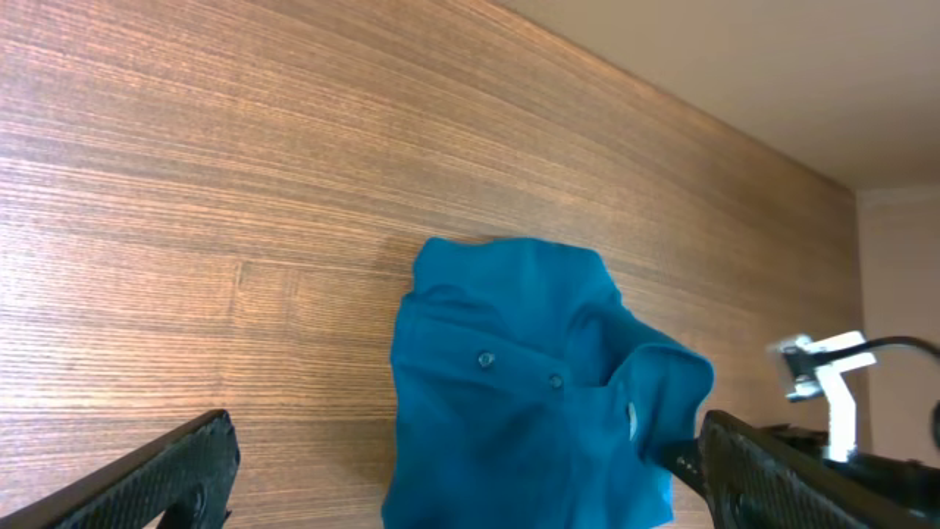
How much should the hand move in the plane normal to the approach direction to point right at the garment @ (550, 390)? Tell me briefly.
Move 6.2 cm to the right and 18.1 cm down.

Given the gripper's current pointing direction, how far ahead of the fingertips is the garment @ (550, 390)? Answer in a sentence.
The garment @ (550, 390) lies ahead of the gripper tips, along the gripper axis, by 22.3 cm.

